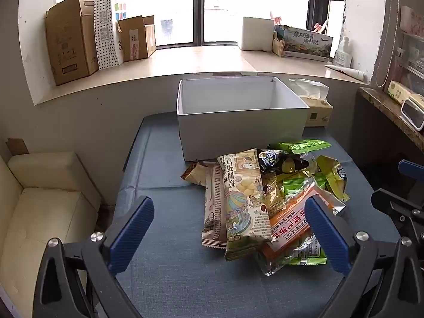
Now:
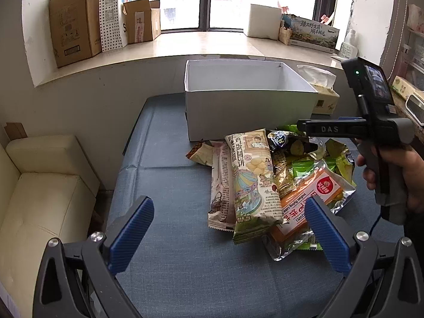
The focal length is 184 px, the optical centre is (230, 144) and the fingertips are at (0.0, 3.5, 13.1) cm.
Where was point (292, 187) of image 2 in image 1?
[282, 205]
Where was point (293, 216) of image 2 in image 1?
[282, 233]
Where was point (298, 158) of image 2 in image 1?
[289, 176]
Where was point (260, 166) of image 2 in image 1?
[250, 187]
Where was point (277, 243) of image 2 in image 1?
[268, 259]
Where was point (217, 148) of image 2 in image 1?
[210, 169]
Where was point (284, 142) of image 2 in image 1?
[275, 161]
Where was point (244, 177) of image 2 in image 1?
[235, 198]
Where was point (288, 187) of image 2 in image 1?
[278, 205]
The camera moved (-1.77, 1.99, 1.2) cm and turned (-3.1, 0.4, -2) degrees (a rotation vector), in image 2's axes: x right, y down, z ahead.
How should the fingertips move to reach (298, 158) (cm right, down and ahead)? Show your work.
Match in image 1: (289, 176)
Lens distortion: small
With the camera's turn undone = (289, 176) rotated by (3.1, -0.4, 2) degrees = (286, 168)
Parallax in x = 286 − 298 = -12 px
Pixels from centre = 286 − 230 = 56 px
Depth = (focal length × move right − pixels from centre × move ahead) / parallax = (184 × (-1.77) − 56 × 1.2) / (-12) = (-325.68 − 67.2) / (-12) = -392.88 / (-12) = 32.7 cm
Right of the camera ≈ 12.8 cm
Down from the camera ≈ 2.7 cm
From the fingertips = (right, down, depth) − fingertips = (12.8, 2.7, 32.7) − (0.0, 3.5, 13.1) = (12.8, -0.8, 19.6) cm
Between the fingers? no
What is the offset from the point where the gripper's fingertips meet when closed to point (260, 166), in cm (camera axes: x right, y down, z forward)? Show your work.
Match in image 1: (250, 187)
Lens distortion: small
With the camera's turn undone = (250, 187) rotated by (3.1, -0.4, 2) degrees = (247, 177)
Parallax in x = 247 − 260 = -13 px
Pixels from centre = 247 − 230 = 17 px
Depth = (focal length × move right − pixels from centre × move ahead) / parallax = (184 × (-1.77) − 17 × 1.2) / (-13) = (-325.68 − 20.4) / (-13) = -346.08 / (-13) = 26.6 cm
Right of the camera = (x − centre x) × depth / focal length = (260 − 230) × 26.6 / 184 = 4.3 cm
Down from the camera = (y − centre y) × depth / focal length = (166 − 144) × 26.6 / 184 = 3.2 cm
From the fingertips = (right, down, depth) − fingertips = (4.3, 3.2, 26.6) − (0.0, 3.5, 13.1) = (4.3, -0.3, 13.5) cm
Between the fingers? no
